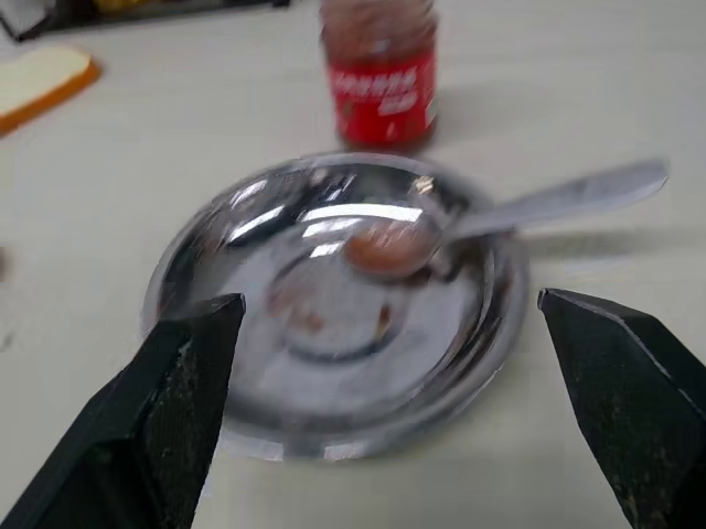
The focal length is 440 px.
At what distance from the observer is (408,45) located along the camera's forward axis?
205mm

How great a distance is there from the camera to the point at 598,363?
0.079 metres

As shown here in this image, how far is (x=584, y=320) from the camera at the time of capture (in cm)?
8.4

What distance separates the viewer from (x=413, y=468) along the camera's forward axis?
0.429 feet

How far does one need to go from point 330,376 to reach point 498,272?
7.4cm

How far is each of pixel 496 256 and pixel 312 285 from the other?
0.079 metres

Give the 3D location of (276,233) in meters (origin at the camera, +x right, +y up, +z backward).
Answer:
(-0.034, 0.015, -0.216)

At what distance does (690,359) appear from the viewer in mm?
65

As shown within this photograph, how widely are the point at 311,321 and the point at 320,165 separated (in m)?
0.082

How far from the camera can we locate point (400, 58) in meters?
0.206

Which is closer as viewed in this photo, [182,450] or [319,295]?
[182,450]

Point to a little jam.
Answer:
(381, 249)

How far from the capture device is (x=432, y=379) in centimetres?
15.1

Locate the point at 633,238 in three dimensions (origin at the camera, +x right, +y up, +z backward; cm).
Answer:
(12.3, 1.1, -18.4)

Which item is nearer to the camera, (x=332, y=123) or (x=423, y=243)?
(x=423, y=243)

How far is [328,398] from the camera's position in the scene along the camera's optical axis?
156mm

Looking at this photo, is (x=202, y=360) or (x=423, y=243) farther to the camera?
(x=423, y=243)

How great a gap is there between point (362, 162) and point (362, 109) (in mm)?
28
